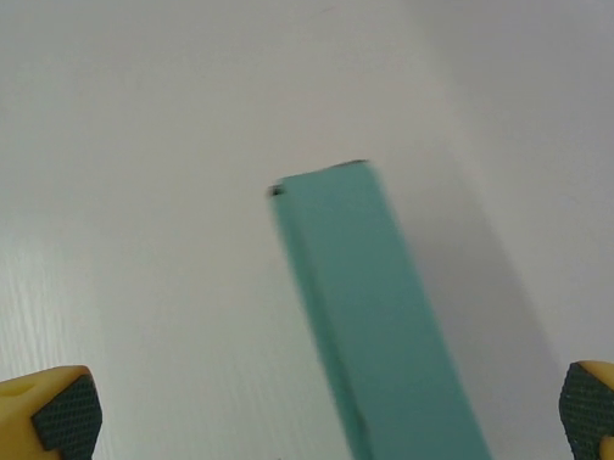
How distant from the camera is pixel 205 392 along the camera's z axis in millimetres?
260

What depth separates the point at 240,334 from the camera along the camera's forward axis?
0.269 metres

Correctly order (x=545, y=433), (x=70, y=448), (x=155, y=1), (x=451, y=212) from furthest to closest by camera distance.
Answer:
1. (x=155, y=1)
2. (x=451, y=212)
3. (x=545, y=433)
4. (x=70, y=448)

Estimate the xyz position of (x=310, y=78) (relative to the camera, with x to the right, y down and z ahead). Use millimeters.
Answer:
(2, -103, 318)

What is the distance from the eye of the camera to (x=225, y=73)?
1.046 ft

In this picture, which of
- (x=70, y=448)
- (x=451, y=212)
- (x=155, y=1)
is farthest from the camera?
(x=155, y=1)

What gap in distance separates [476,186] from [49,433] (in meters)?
0.265

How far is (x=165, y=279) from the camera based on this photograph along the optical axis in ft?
0.912

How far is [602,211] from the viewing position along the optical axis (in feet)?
0.943

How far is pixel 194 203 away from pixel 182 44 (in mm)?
119

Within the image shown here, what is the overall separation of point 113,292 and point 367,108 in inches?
7.55

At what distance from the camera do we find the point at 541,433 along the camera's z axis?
251 millimetres

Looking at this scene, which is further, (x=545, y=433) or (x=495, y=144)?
(x=495, y=144)

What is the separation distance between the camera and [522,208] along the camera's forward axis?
0.947 ft

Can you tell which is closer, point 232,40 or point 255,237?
point 255,237

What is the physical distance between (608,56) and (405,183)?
182mm

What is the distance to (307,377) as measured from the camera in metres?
0.262

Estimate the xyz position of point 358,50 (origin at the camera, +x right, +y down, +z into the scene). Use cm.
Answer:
(3.6, -12.5, 32.4)

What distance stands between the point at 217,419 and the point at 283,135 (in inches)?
6.70

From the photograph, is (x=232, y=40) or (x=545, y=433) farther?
(x=232, y=40)

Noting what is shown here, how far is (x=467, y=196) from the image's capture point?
291 millimetres

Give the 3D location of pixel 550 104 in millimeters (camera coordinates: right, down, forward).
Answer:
(165, -86, 311)

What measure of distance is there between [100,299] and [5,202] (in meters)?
0.088
